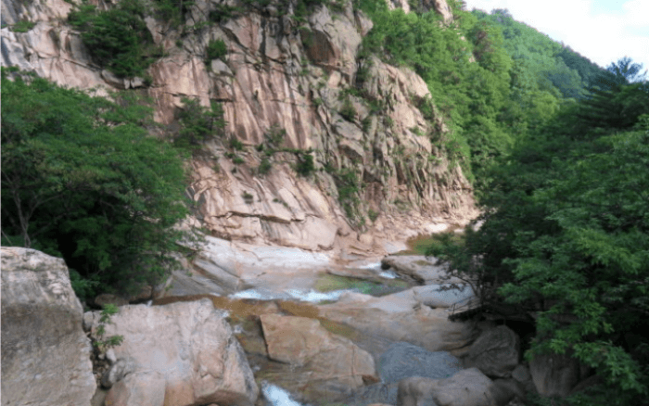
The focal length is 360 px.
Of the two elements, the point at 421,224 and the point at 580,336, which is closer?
the point at 580,336

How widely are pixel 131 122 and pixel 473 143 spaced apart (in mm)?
36360

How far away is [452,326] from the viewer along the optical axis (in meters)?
11.9

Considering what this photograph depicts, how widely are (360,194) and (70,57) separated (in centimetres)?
2081

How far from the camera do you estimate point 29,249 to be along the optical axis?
706 centimetres

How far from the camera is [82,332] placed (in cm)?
705

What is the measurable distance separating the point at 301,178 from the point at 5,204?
16571 mm

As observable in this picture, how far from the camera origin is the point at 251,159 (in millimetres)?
24172

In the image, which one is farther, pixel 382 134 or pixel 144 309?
pixel 382 134

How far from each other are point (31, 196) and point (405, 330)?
39.0ft

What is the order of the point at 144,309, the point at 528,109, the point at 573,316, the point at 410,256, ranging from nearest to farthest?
the point at 573,316, the point at 144,309, the point at 410,256, the point at 528,109

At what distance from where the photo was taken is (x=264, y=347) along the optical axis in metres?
10.7

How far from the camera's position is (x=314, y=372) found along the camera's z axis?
373 inches

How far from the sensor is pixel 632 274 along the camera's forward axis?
5.48m

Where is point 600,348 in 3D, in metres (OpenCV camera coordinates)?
(3.81, 2.02, 5.02)

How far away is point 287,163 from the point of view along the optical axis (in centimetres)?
2500

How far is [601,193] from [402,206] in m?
25.7

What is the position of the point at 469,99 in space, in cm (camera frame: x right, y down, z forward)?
(1682, -1199, 4209)

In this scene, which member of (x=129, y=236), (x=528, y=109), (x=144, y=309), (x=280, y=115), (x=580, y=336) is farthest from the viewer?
(x=528, y=109)

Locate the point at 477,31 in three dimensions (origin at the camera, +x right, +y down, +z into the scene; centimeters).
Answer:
(2284, -2546, 5403)

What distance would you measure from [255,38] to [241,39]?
104cm

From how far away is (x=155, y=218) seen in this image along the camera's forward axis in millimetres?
11883

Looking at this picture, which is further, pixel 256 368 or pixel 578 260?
pixel 256 368
